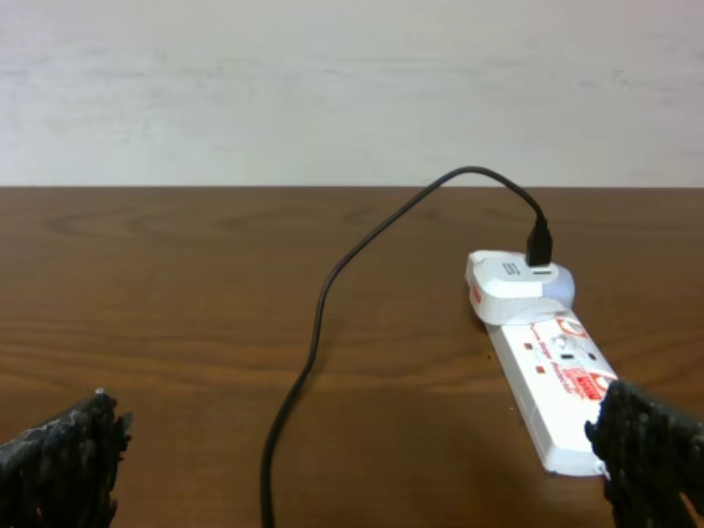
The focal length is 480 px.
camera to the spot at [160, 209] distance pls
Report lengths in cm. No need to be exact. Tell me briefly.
It's roughly 56 centimeters from the lens.
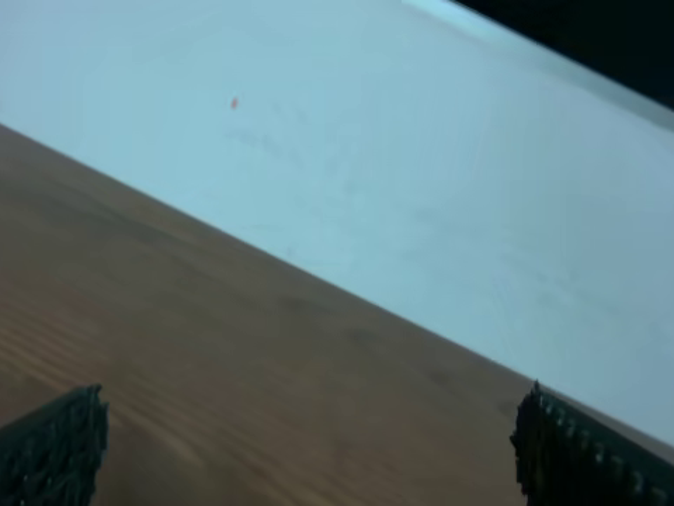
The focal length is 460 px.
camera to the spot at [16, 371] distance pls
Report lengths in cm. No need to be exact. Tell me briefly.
It's roughly 31 centimeters from the lens.
